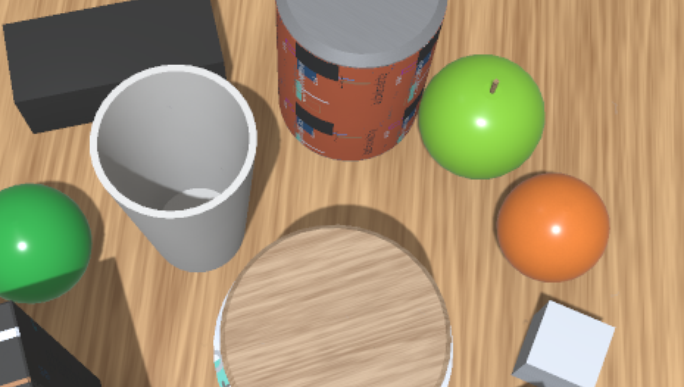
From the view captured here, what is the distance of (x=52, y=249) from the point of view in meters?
0.434

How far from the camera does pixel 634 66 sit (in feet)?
1.760

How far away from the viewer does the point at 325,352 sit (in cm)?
32.8

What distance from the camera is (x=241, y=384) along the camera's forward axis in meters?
0.323

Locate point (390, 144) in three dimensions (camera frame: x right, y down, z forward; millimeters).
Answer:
(25, -25, 502)

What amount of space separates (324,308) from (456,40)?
24.7 centimetres

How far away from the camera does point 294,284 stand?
1.101ft

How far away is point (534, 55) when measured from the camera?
536 millimetres

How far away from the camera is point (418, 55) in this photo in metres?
0.419

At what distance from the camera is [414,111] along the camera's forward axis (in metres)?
0.488

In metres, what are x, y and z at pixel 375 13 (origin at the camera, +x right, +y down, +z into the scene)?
(0.014, -0.075, 0.414)

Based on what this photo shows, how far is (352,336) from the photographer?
1.083 ft

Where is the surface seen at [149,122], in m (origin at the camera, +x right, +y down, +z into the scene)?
(-0.084, -0.031, 0.426)
